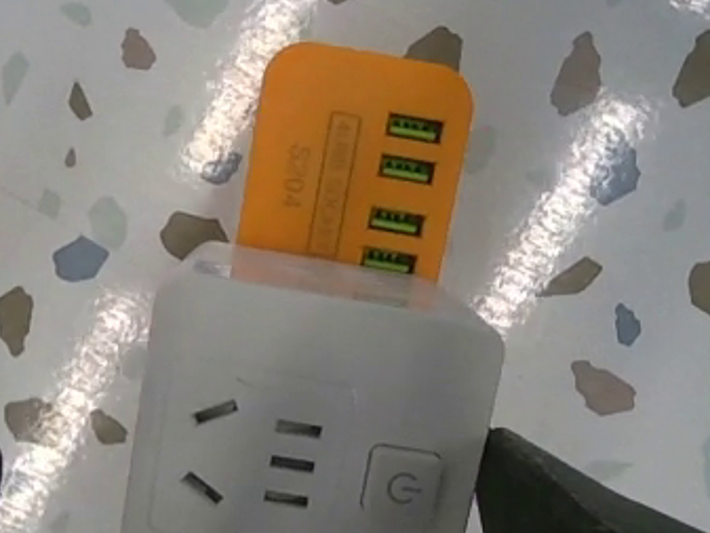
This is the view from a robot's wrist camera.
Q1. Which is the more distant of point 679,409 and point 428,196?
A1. Point 679,409.

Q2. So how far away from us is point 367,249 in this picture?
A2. 8 in.

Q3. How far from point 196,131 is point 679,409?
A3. 6 in.

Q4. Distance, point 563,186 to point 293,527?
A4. 5 in.

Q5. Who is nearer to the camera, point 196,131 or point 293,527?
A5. Point 293,527.

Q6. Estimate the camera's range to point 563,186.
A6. 9 in.

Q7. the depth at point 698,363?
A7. 9 in.

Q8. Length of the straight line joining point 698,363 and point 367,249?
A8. 4 in.

